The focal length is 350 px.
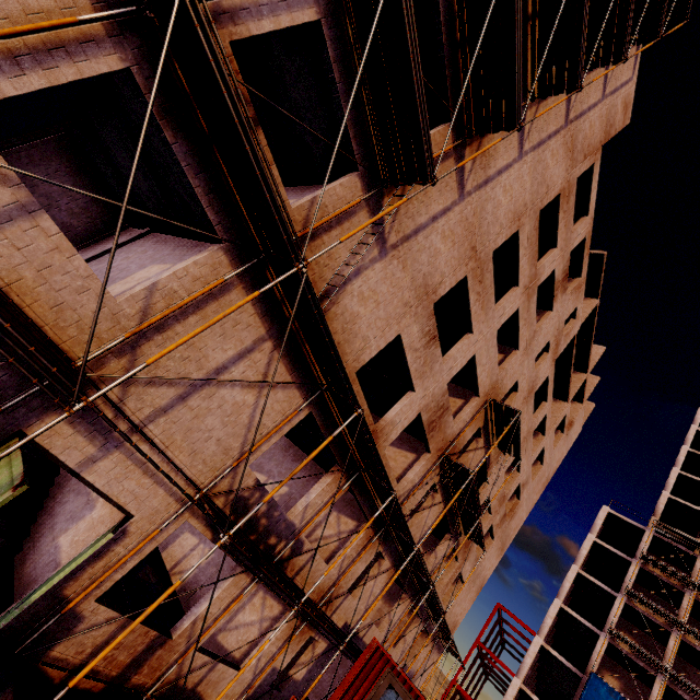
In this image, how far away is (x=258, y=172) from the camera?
5.40m

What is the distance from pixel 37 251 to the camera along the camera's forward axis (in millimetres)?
5305

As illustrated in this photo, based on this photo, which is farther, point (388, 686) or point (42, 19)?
point (388, 686)

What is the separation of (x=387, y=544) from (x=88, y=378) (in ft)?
45.5

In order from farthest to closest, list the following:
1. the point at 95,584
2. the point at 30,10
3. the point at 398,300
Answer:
the point at 398,300 > the point at 95,584 > the point at 30,10

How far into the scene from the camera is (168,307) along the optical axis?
6.75 m

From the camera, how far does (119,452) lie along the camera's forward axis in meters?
6.92

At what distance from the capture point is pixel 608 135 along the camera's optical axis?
1859 cm

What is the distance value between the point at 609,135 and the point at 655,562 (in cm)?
3846

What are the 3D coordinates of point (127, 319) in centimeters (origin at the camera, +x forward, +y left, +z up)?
(635, 404, 55)

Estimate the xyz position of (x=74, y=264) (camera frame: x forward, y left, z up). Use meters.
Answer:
(5.64, 4.43, 1.38)

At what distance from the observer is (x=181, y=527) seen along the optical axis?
55.9 ft

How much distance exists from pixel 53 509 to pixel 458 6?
1661cm

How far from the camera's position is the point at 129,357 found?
6547 mm

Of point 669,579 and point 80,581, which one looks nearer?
point 80,581

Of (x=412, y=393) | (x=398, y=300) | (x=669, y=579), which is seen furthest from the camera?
(x=669, y=579)

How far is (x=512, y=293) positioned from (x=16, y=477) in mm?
17532

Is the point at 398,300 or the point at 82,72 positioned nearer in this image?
the point at 82,72

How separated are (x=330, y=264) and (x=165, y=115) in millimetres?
4421

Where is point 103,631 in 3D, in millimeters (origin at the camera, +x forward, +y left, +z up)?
(7781, 5483, -6261)

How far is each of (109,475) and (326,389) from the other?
5.13 meters

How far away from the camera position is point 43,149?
13391mm

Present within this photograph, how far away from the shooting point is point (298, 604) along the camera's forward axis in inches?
365
